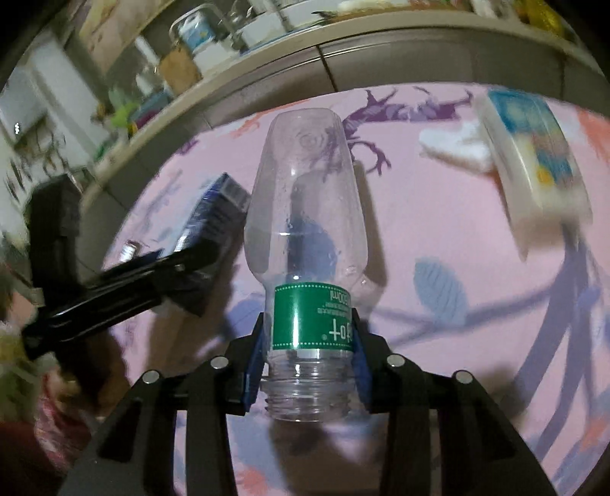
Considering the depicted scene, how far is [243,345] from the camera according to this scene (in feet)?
0.29

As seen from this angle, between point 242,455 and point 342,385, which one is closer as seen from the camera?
point 342,385

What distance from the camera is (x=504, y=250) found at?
4.25 inches

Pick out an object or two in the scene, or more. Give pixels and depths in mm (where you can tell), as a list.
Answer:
- loose white tissue [453, 147]: 159 mm
- clear plastic bottle [305, 213]
- tissue pack [534, 152]
- carton [214, 221]: 182 mm

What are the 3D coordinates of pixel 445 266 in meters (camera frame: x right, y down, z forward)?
(0.084, 0.003, 0.125)

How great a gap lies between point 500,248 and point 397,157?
11.7cm

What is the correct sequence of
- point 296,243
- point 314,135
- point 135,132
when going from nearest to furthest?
1. point 296,243
2. point 314,135
3. point 135,132

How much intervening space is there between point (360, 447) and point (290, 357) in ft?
0.24

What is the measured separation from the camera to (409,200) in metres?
0.16

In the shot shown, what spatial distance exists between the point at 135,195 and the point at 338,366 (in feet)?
3.71

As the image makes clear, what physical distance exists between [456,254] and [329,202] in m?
0.09

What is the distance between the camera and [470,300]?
0.11 m

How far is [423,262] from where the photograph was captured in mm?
132

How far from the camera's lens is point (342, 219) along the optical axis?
0.11 m

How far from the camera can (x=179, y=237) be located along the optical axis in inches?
6.85

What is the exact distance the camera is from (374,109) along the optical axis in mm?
237

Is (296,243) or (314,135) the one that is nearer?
(296,243)

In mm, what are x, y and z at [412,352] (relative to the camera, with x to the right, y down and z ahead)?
(58, 50, 112)
